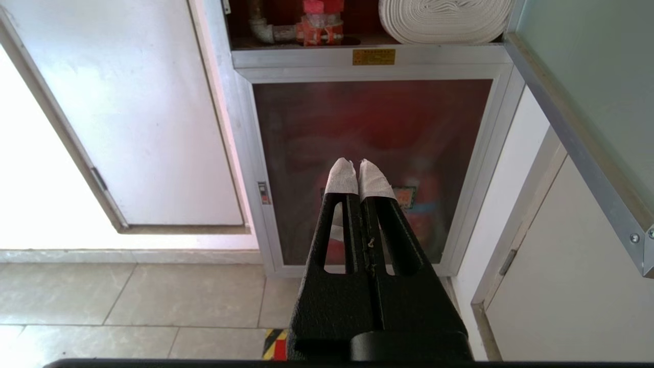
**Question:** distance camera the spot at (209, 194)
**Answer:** ~129.7 cm

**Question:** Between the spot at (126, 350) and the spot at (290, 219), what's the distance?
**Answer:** ~80.2 cm

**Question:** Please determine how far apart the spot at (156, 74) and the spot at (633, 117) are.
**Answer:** ~109.4 cm

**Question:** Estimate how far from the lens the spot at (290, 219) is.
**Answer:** ~105.6 cm

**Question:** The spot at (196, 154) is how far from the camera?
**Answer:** ~117.3 cm

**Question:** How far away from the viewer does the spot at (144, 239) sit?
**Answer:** ~142.9 cm

